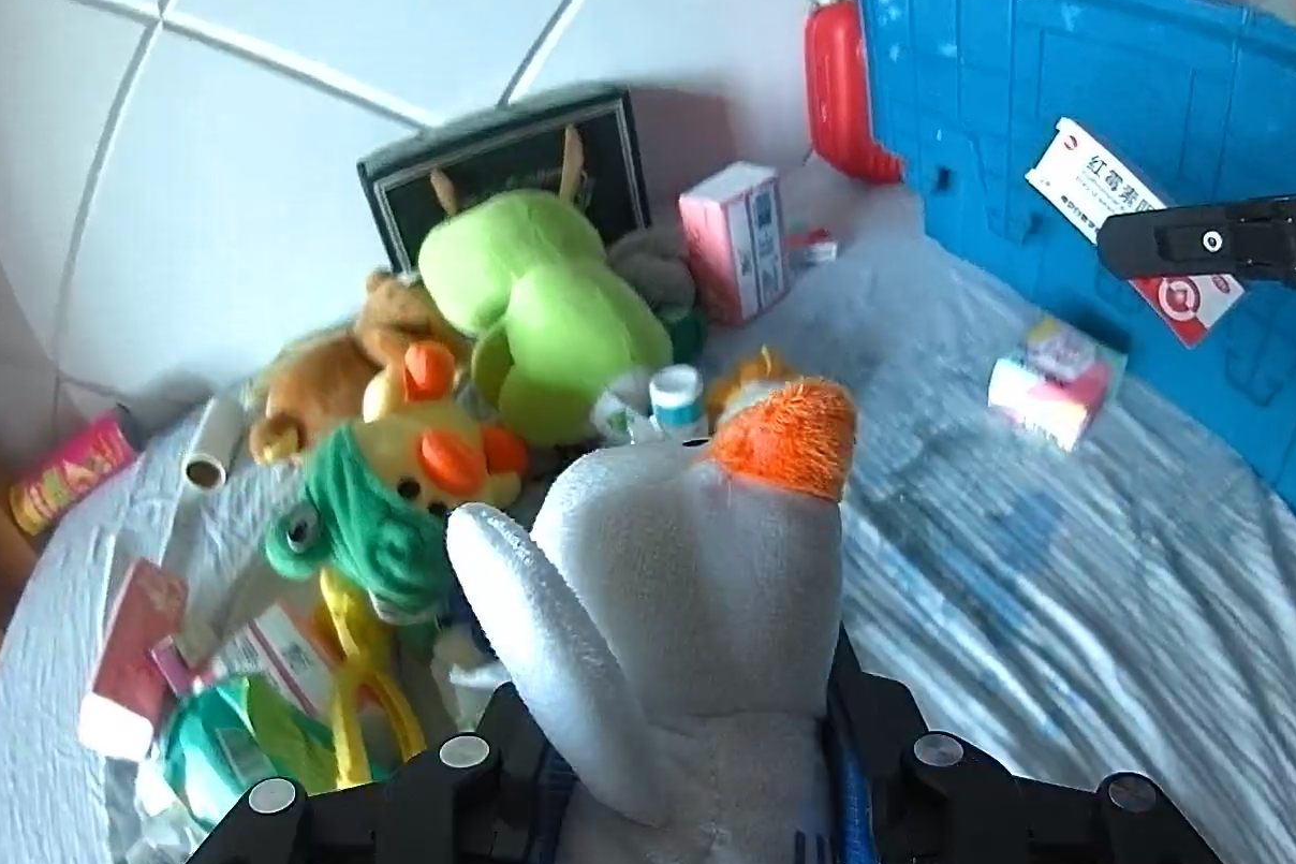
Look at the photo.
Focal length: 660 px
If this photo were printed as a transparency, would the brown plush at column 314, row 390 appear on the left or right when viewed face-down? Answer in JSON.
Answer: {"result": "right"}
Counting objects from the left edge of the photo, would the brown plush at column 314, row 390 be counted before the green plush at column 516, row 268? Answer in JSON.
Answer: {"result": "yes"}
